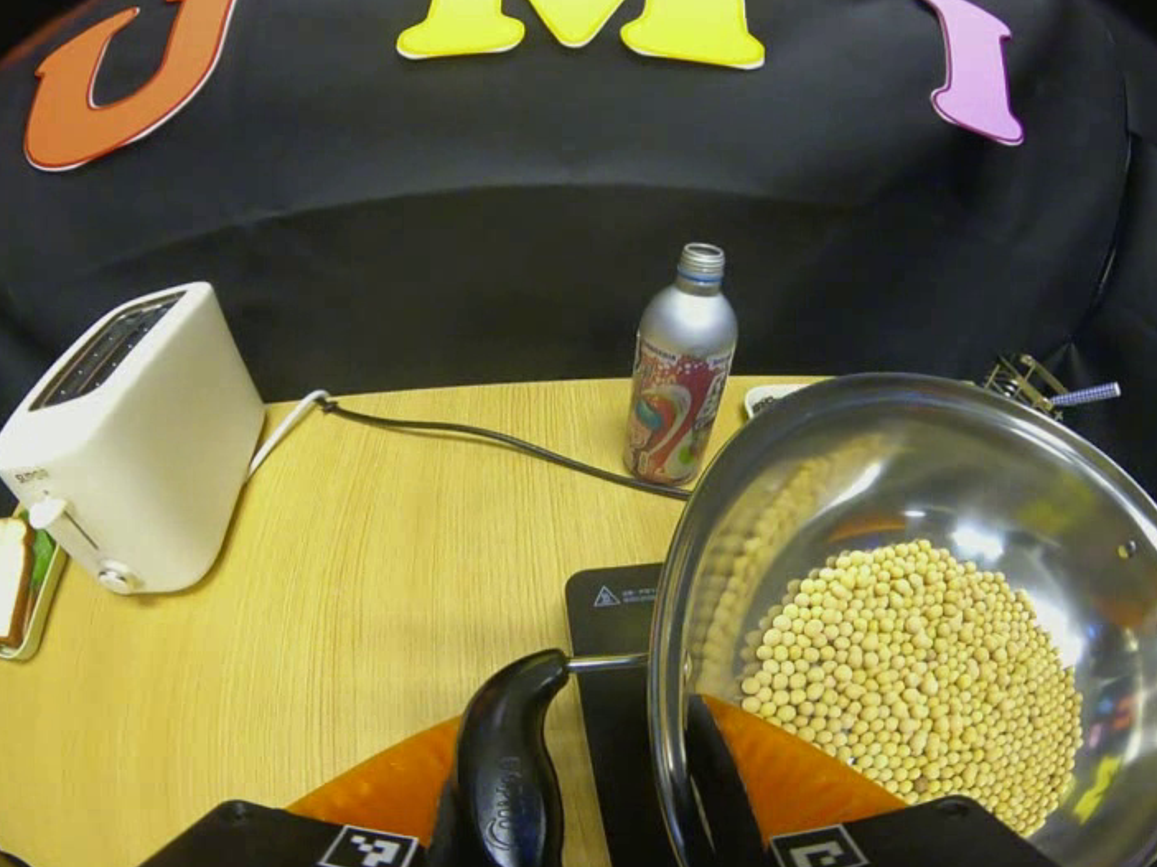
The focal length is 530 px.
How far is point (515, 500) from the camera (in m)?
0.370
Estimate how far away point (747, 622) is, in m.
0.181
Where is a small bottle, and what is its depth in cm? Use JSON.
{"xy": [691, 328], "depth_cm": 28.3}
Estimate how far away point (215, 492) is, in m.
0.299
